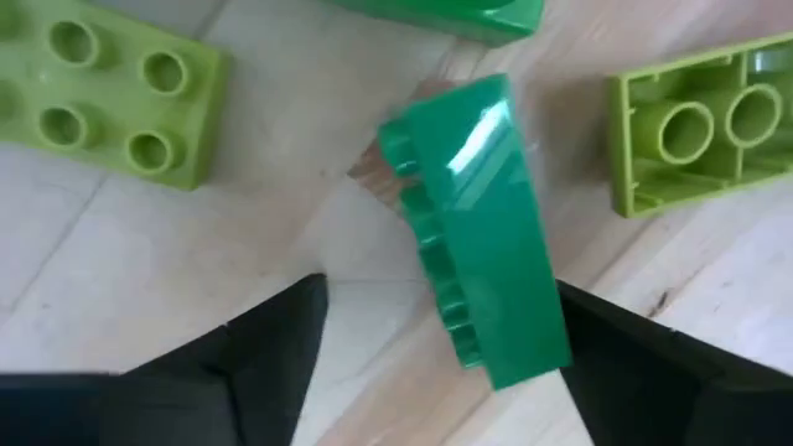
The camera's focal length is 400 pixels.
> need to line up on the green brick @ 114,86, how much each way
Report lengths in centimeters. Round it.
left 7 centimeters; up 5 centimeters
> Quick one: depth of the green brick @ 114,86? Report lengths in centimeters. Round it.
8 centimeters
